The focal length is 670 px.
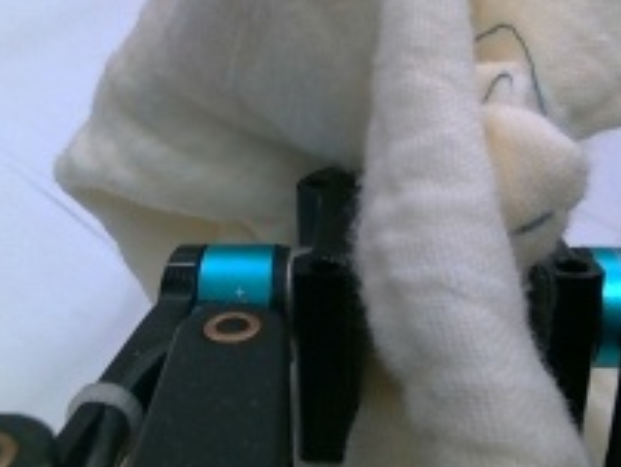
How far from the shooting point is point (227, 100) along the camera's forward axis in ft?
0.399

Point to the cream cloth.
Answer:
(363,54)

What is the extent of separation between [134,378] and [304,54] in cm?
5.3

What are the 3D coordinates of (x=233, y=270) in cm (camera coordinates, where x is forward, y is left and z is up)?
(8.9, 1.0, -0.5)

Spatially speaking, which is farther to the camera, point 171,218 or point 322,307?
point 171,218

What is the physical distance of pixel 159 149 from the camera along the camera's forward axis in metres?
0.137

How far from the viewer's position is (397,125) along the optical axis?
78 mm

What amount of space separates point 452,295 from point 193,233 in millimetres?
90

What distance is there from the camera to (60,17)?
0.339 metres

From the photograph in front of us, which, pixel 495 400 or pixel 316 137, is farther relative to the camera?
pixel 316 137

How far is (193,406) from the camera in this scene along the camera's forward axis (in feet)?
0.203

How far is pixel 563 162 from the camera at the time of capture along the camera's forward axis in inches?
3.34

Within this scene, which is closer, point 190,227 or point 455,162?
point 455,162

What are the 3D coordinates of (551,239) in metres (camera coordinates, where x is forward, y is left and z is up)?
(0.089, -0.033, -0.001)

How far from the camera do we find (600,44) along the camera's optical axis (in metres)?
0.094

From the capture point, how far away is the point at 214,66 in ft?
0.383
